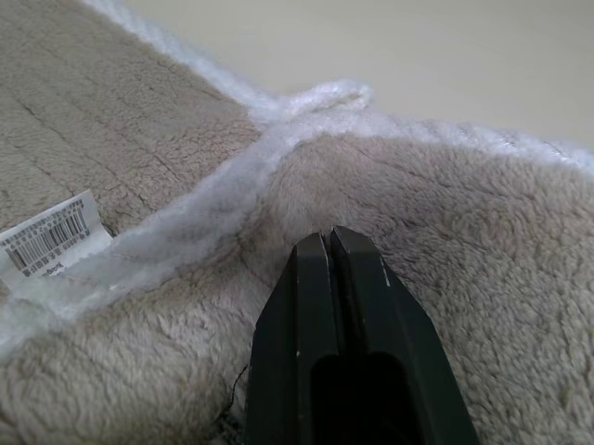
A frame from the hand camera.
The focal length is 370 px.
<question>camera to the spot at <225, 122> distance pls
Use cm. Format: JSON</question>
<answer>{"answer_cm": 11.7}</answer>
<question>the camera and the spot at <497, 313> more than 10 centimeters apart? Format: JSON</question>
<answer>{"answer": false}</answer>
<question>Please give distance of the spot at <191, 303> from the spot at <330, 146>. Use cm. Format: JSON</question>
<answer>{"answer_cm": 6.1}</answer>
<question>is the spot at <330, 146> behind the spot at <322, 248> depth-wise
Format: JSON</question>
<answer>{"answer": true}</answer>
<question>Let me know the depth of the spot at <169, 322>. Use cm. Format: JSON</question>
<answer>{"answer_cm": 7.9}</answer>
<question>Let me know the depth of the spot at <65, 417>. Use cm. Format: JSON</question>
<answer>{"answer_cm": 6.5}</answer>
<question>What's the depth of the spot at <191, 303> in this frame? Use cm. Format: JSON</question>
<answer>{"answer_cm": 8.3}</answer>
